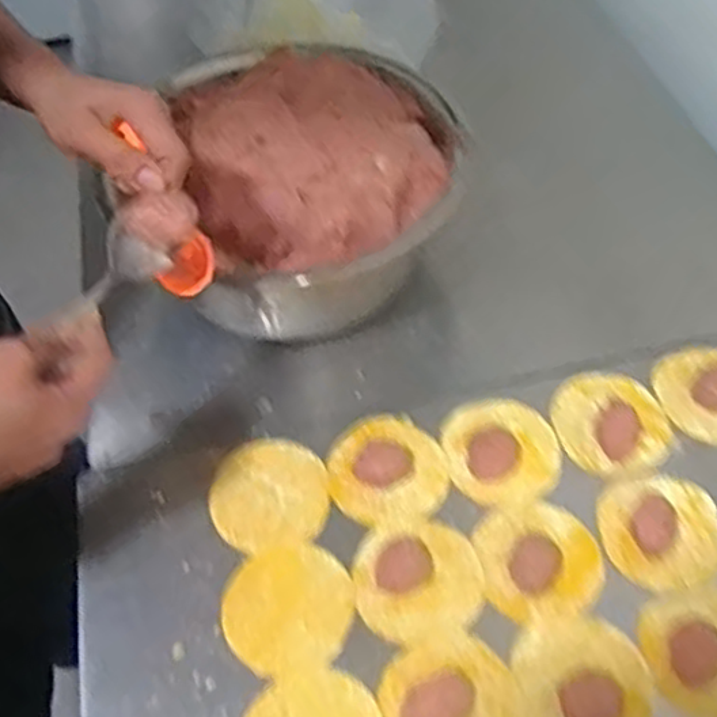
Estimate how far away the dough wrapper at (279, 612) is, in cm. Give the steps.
Edge pixels: (219, 612), (355, 612)
True span: about 8.8 cm
Apparent span = 355 - 219 = 136 px
Focal length: about 860 px
Depth = focal length * true span / apparent span = 860 * 8.8 / 136 = 55.6 cm
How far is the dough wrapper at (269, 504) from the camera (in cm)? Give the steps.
Edge pixels: (207, 501), (331, 501)
True span: about 8.8 cm
Apparent span = 331 - 207 = 124 px
Depth = focal length * true span / apparent span = 860 * 8.8 / 124 = 61.0 cm
